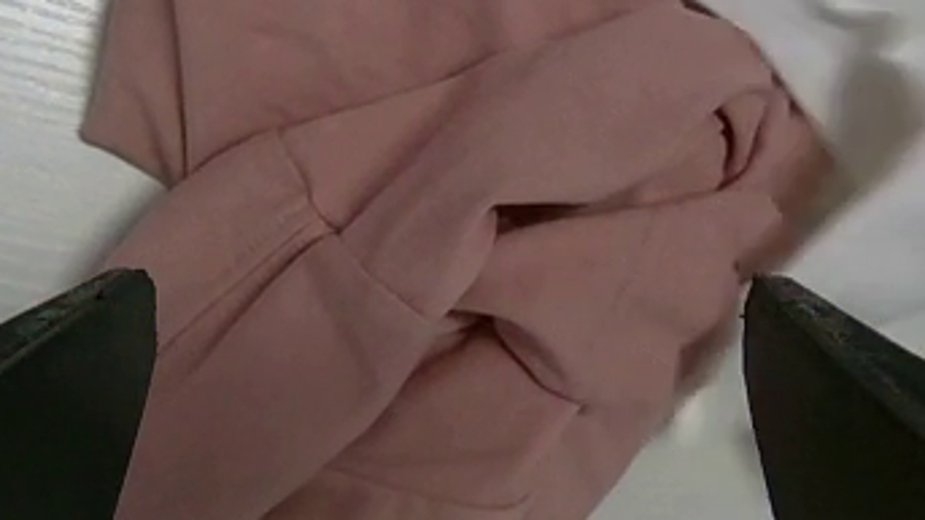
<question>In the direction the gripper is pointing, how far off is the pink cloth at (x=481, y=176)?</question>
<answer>0.065m</answer>
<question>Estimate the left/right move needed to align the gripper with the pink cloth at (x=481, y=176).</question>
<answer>right: 0.005m</answer>
